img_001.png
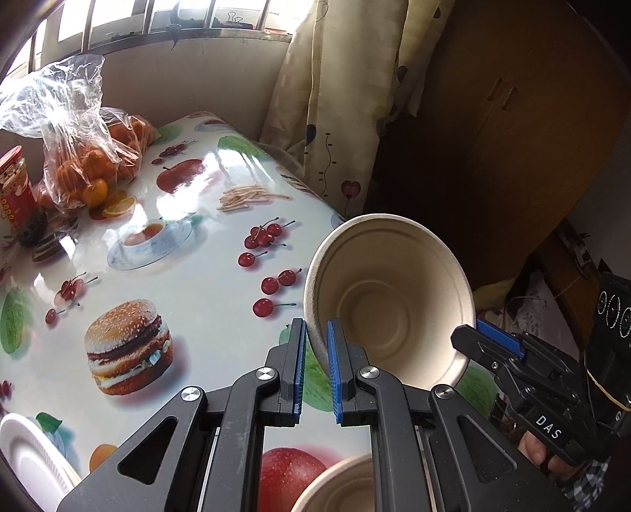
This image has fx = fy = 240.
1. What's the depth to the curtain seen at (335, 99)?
The z-distance from the camera to the curtain seen at (335, 99) is 375 millimeters.
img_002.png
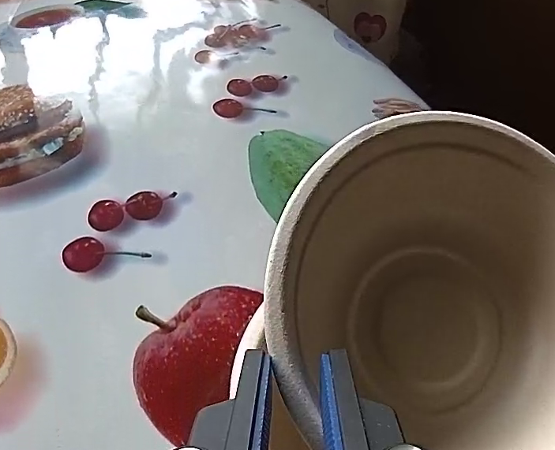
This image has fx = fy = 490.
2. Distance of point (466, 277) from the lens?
The range from the camera to point (466, 277) is 180 millimeters.
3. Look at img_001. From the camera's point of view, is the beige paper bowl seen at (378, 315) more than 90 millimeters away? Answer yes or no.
yes
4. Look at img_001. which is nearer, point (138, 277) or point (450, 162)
Of point (450, 162) and point (138, 277), the one nearer the lens is point (138, 277).
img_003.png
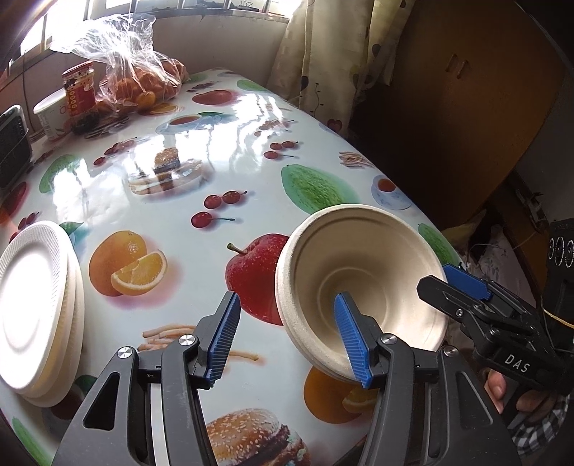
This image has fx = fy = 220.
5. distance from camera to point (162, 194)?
Point (162, 194) lies at roughly 205 millimeters from the camera.
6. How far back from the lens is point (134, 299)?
Point (134, 299) sits 143 millimeters from the camera.
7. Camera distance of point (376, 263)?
The range from the camera to point (376, 263) is 175 millimeters.
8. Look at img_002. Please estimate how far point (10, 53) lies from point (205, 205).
The distance from point (10, 53) to point (205, 205) is 185 millimeters.
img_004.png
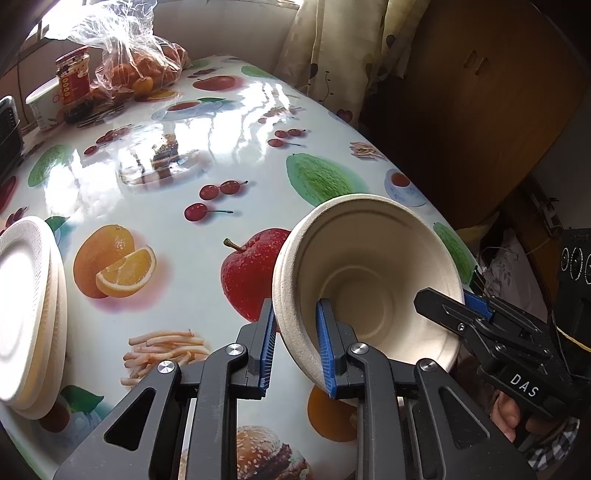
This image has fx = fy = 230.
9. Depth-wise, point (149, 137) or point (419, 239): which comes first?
Comparing point (149, 137) with point (419, 239), the nearer to the camera is point (419, 239).
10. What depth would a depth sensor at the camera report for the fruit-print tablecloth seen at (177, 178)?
The scene depth at the fruit-print tablecloth seen at (177, 178) is 193 millimeters.
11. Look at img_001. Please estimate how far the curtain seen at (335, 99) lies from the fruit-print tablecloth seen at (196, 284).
The distance separating the curtain seen at (335, 99) and the fruit-print tablecloth seen at (196, 284) is roughly 394 millimeters.
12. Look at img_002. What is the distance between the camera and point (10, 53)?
Point (10, 53) lies at roughly 285 millimeters from the camera.
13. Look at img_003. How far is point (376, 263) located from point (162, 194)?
The 3D distance between point (376, 263) and point (162, 194) comes to 221 millimeters.
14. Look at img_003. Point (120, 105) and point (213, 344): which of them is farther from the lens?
Out of point (120, 105) and point (213, 344), the one further from the camera is point (120, 105).
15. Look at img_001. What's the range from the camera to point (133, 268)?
Point (133, 268) appears at a camera distance of 204 millimeters.
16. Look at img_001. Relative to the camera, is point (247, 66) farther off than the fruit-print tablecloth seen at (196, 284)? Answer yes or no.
yes
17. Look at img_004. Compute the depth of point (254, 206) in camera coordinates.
The z-distance from the camera to point (254, 206) is 200 millimeters.
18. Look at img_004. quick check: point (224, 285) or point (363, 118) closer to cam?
Looking at point (224, 285) and point (363, 118), what sits nearer the lens is point (224, 285).
